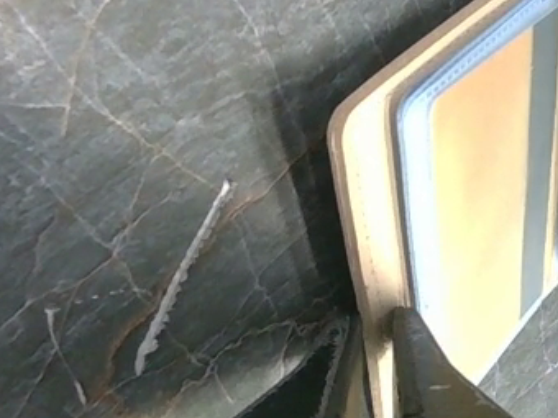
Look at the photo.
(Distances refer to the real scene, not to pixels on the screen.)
How far are point (38, 299) and point (146, 238) from each other? Roughly is fine.
roughly 17 millimetres
Checking: how far is point (448, 92) from my camera right now? Roughly is fine.
Roughly 128 millimetres from the viewpoint.
Calculate the distance from point (417, 31) to point (448, 92). Roughly is fine.
Around 13 millimetres, point to point.
Is point (38, 299) or is point (524, 318) the farther one from the camera?
It would be point (524, 318).
